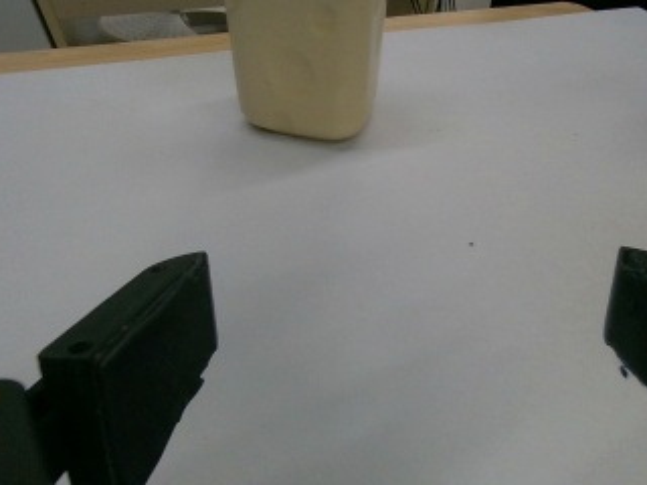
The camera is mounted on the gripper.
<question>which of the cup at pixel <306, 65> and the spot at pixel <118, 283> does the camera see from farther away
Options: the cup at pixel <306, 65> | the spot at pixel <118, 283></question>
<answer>the cup at pixel <306, 65></answer>
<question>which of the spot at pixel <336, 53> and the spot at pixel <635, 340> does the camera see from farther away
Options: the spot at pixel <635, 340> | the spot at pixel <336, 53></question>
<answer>the spot at pixel <336, 53></answer>
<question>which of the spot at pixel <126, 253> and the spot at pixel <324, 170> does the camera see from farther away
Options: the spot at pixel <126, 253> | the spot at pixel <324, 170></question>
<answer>the spot at pixel <324, 170></answer>
